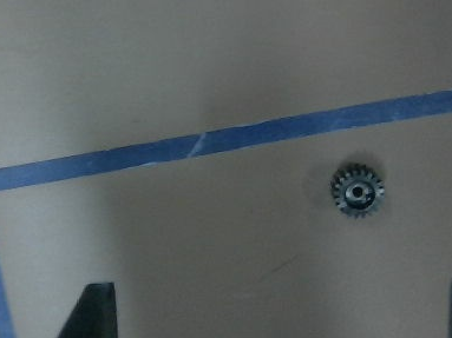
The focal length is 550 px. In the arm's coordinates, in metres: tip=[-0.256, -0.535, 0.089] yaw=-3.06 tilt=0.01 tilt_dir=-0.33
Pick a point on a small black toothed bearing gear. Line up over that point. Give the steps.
Small black toothed bearing gear: at (358, 191)
Where the gripper would land: (267, 203)
Error right in the picture: about 0.040 m
Error up in the picture: about 0.006 m
Picture right, in the arm's axes = (cos(yaw), sin(yaw)) = (cos(-3.06), sin(-3.06)) = (-0.997, -0.082)
Picture up, in the arm's axes = (-sin(yaw), cos(yaw)) = (0.082, -0.997)
Move = error right * picture right + error up * picture up = 0.040 * (-0.997, -0.082) + 0.006 * (0.082, -0.997) = (-0.039, -0.009) m
New position = tip + move = (-0.256, -0.535) + (-0.039, -0.009) = (-0.295, -0.544) m
Distance to move = sqrt((-0.039)^2 + (-0.009)^2) = 0.040 m
Lined up before the move (within 0.02 m)? 0.040 >= 0.02, so no
